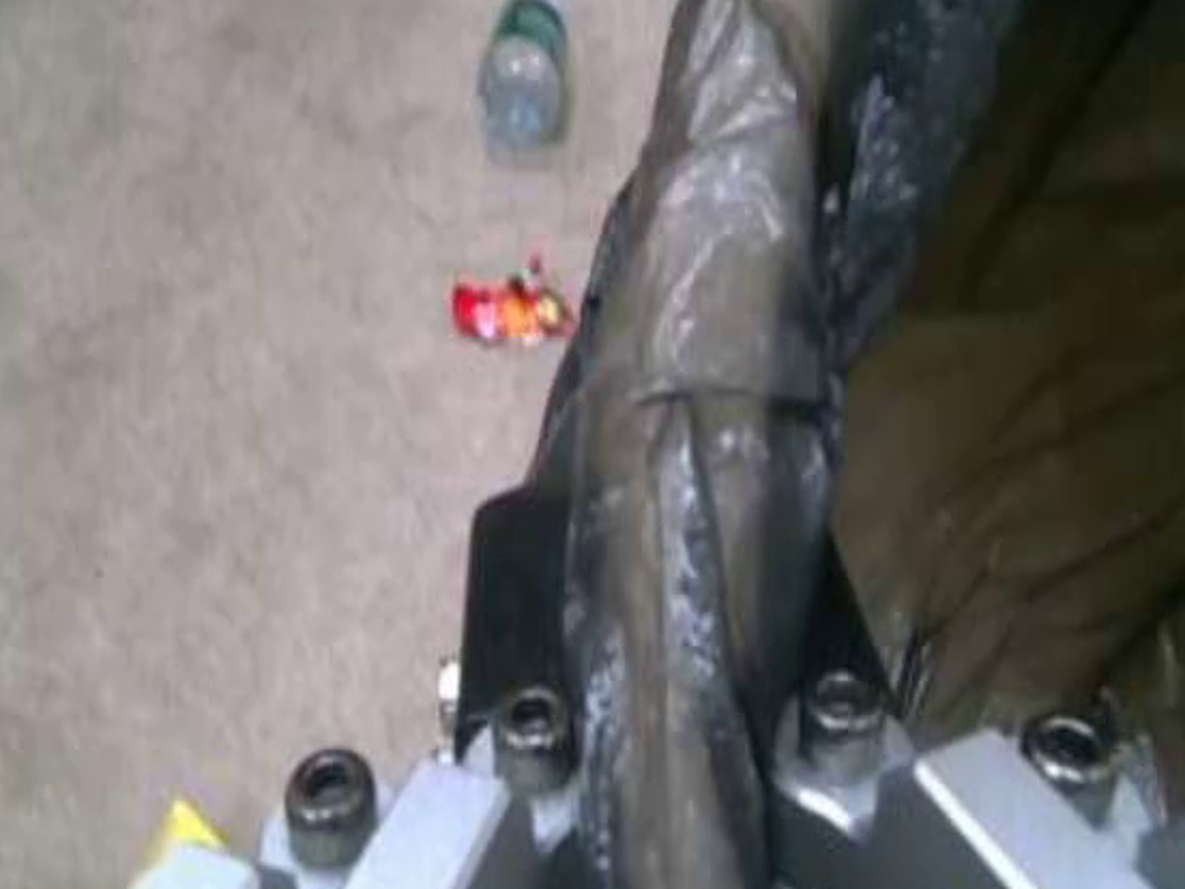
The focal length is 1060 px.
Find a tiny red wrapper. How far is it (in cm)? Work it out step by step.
Location: (514, 303)
Opposite edges: (452, 319), (561, 293)
Apparent size = √((561 − 452)² + (319 − 293)²) = 112 px
Actual size ≈ 7.7 cm
Distance = focal length × actual size ÷ apparent size = 1060 × 7.7 ÷ 112 = 72.9 cm
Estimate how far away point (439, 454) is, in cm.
65.5
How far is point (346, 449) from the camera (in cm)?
65.6
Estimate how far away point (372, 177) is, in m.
0.815
